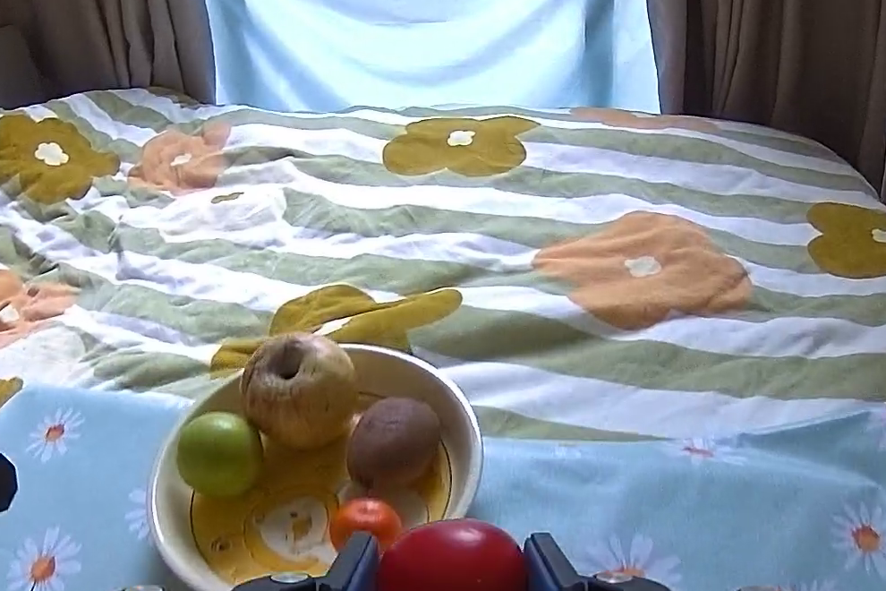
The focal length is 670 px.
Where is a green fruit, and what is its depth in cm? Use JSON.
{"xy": [219, 454], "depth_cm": 36.8}
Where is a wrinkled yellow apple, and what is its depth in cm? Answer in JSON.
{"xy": [300, 391], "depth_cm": 37.9}
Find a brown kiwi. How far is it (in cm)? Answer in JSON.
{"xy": [394, 442], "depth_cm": 37.4}
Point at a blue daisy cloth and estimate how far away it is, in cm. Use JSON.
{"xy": [707, 521], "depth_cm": 35.9}
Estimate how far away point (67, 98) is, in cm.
130.1
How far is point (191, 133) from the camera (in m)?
1.322
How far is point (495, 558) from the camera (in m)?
0.130
